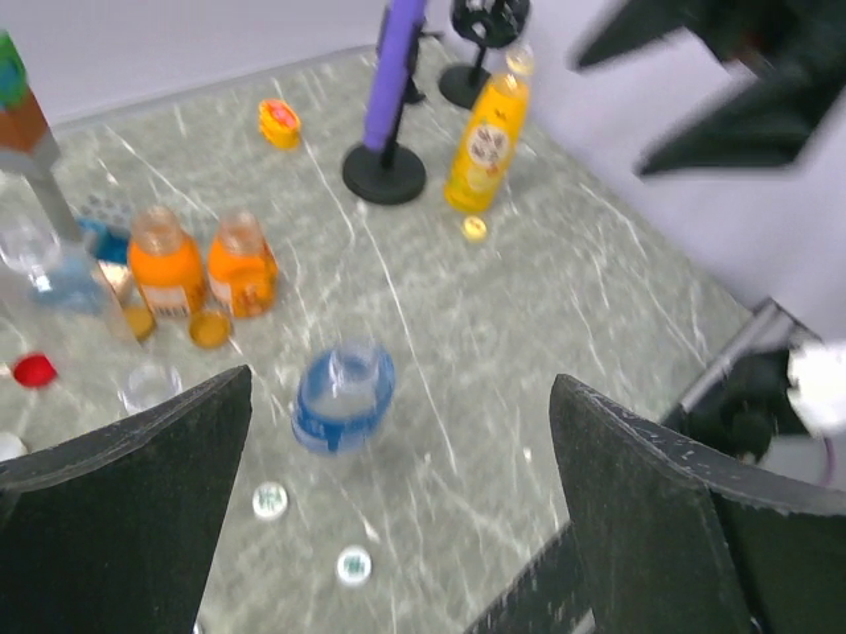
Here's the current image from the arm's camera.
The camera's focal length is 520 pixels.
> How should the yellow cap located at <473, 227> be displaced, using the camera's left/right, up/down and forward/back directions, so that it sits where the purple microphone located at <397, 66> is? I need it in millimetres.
left 93 millimetres, up 135 millimetres and back 160 millimetres
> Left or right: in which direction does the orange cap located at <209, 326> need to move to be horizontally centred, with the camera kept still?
right
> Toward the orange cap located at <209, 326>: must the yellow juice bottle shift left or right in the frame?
left
